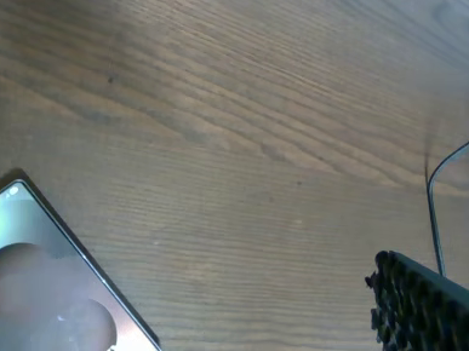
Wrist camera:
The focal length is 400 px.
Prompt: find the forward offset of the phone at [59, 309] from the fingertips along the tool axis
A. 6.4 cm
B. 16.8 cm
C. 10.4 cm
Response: C

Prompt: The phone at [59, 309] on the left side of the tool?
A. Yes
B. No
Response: A

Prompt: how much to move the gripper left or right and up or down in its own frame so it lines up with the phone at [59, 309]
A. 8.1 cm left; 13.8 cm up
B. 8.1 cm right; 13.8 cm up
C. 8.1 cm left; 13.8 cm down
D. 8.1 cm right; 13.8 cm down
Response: C

